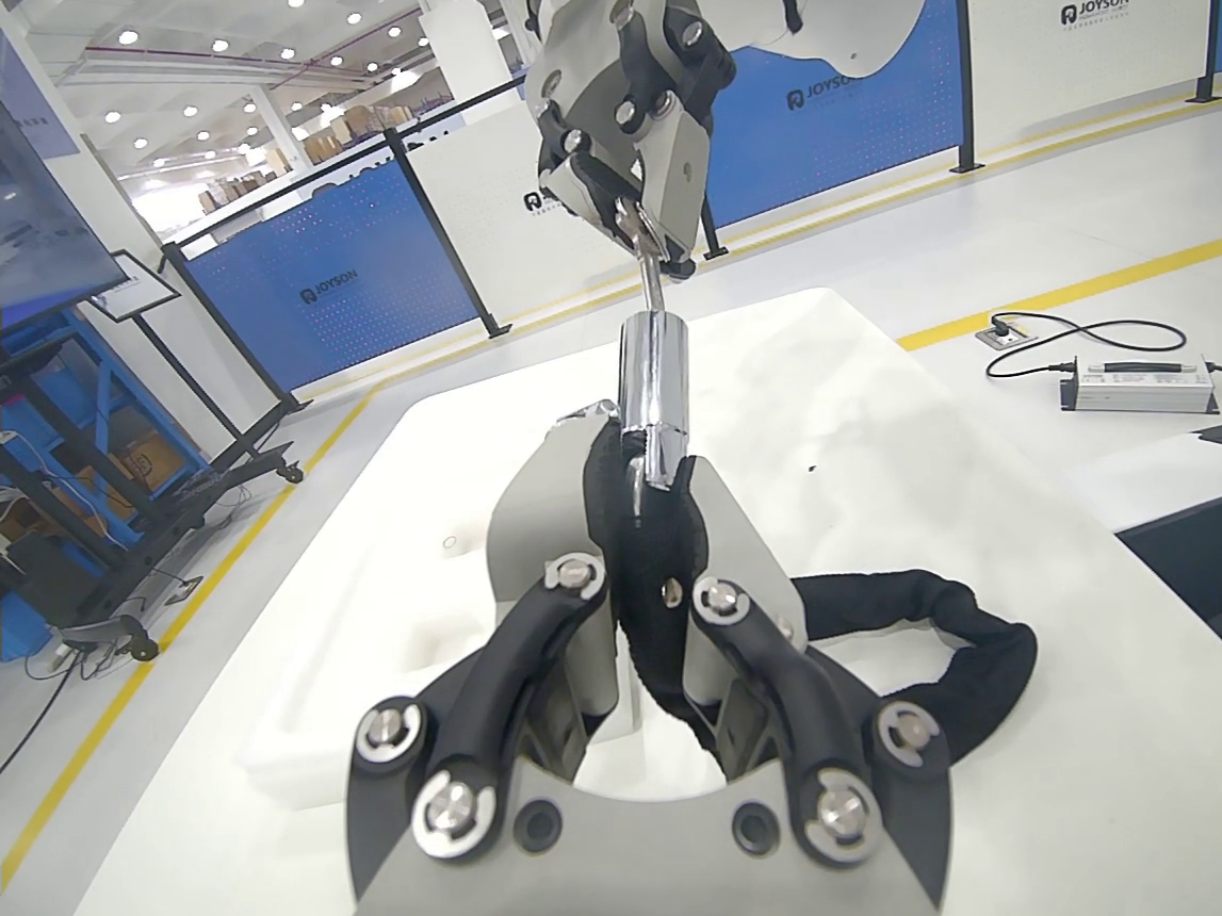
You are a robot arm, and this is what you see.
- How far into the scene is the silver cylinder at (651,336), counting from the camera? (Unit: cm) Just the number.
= 13
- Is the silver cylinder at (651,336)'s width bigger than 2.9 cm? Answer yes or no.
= No.
